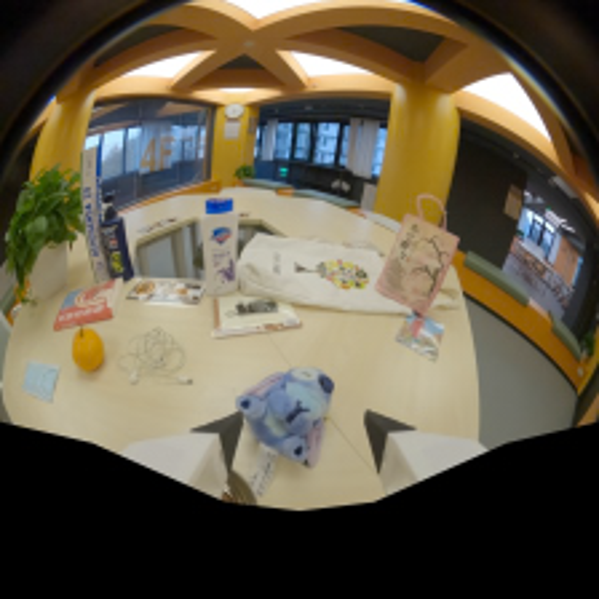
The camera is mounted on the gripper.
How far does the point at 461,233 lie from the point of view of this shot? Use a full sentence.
The camera's distance to the point at 461,233 comes out to 2.9 m.
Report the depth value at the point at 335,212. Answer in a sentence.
The range from the camera to the point at 335,212 is 1.2 m.
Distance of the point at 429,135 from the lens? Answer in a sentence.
The camera sees the point at 429,135 at a depth of 1.7 m.
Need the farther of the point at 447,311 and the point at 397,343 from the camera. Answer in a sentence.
In terms of distance to the camera, between the point at 447,311 and the point at 397,343 the larger belongs to the point at 447,311.
